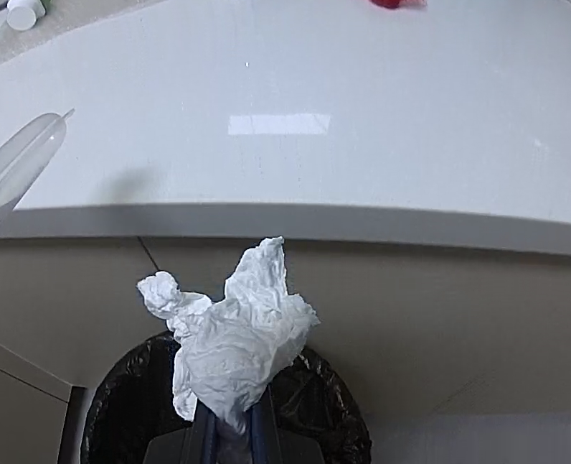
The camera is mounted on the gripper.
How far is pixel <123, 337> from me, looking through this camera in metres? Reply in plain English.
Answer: Its depth is about 0.544 m.
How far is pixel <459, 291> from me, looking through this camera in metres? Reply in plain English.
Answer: It's roughly 0.361 m from the lens.
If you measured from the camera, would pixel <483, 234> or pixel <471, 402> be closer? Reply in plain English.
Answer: pixel <483, 234>
